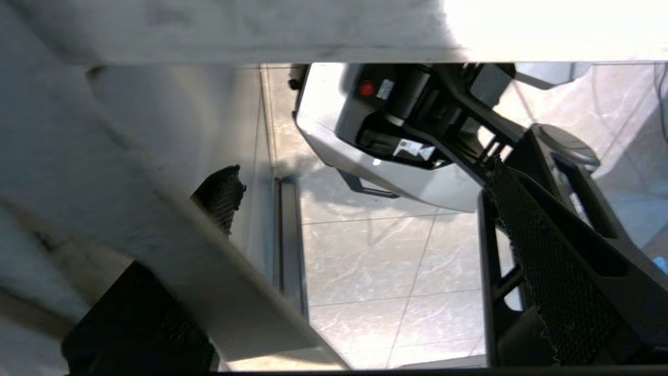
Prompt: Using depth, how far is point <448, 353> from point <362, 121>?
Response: 2466 millimeters.

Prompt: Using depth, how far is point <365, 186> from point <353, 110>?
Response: 313 millimeters.

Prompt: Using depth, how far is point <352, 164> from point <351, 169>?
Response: 20 millimeters.

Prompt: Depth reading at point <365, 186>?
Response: 1099 millimeters.

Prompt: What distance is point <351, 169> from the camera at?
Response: 1003 millimeters.

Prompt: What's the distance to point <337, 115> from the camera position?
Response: 869 millimeters.

